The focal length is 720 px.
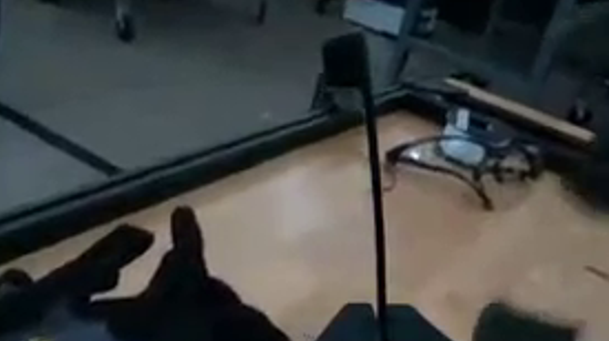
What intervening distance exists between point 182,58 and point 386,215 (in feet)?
9.411

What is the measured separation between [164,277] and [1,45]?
2960 millimetres

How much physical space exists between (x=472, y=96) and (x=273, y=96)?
231.7cm

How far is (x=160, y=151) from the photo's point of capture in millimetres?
2408

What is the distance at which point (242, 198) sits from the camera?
511 mm

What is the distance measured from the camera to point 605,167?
69.1cm

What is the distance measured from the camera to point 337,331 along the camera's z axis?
0.094 m

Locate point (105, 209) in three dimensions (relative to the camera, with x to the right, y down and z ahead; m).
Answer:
(-0.121, 0.024, 0.436)

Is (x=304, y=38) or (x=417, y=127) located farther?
(x=304, y=38)

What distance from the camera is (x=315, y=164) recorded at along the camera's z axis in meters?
0.591

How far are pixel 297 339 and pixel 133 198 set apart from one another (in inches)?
5.86

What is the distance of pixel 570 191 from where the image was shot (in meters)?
0.662

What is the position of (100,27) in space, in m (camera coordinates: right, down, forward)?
(-0.956, -0.666, 3.425)

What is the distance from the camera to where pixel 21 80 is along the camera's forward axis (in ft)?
8.813

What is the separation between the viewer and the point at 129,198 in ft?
1.487

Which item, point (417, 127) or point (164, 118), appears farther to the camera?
point (164, 118)

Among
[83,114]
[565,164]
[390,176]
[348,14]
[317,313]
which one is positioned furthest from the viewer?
[348,14]

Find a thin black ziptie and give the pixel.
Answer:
[377, 189]
